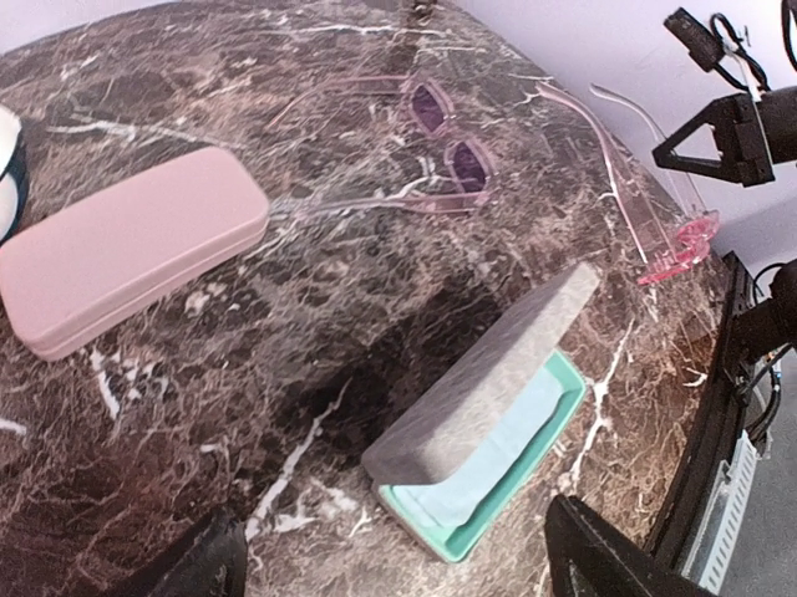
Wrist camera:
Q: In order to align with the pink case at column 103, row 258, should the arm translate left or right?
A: The pink case at column 103, row 258 lies to the gripper's left.
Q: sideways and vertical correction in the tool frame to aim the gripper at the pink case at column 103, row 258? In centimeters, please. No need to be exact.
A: To center the pink case at column 103, row 258 on the tool axis, the gripper moves 15 centimeters to the left and 3 centimeters up.
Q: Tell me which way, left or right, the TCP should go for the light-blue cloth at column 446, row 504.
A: To reach the light-blue cloth at column 446, row 504, the hand has to go right.
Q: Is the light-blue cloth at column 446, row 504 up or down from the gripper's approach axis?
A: In the gripper frame, the vertical direction toward the light-blue cloth at column 446, row 504 is down.
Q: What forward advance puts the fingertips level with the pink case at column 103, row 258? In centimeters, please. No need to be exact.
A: The forward offset of the pink case at column 103, row 258 from the gripper's fingertips along the tool axis is 12 centimeters.
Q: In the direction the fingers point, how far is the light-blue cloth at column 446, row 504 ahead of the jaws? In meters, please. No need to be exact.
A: Moving straight along its axis, the tool tip reaches the level of the light-blue cloth at column 446, row 504 after 0.09 meters.
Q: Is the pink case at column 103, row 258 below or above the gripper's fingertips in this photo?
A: The pink case at column 103, row 258 appears above the gripper's fingertips in the photo.
